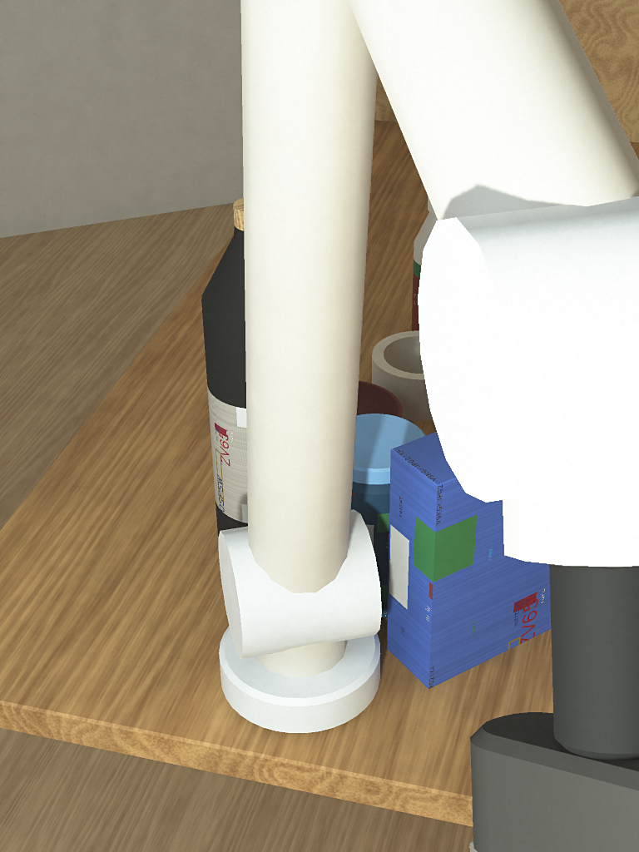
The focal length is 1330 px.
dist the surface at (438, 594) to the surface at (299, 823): 1107 millimetres
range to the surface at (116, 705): 1000 millimetres
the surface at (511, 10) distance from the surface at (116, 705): 683 millimetres
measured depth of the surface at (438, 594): 961 millimetres
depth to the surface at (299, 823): 1960 millimetres
